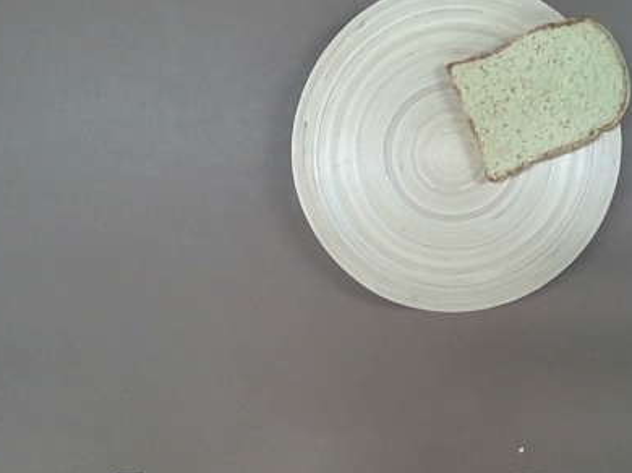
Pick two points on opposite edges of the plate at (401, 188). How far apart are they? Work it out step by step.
Physical size ≈ 31.1 cm
Edges: (373, 3), (527, 294)
Size in pixels = √((527 - 373)² + (294 - 3)²) = 329 px
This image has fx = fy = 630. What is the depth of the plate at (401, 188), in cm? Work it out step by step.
Depth = focal length × physical size / size in pixels = 630 × 31.1 / 329 = 59.6 cm
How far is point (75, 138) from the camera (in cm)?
62.9
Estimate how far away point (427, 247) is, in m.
0.621
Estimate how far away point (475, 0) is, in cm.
56.7
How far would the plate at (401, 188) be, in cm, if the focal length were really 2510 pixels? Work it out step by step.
Depth = focal length × physical size / size in pixels = 2510 × 31.1 / 329 = 237.3 cm
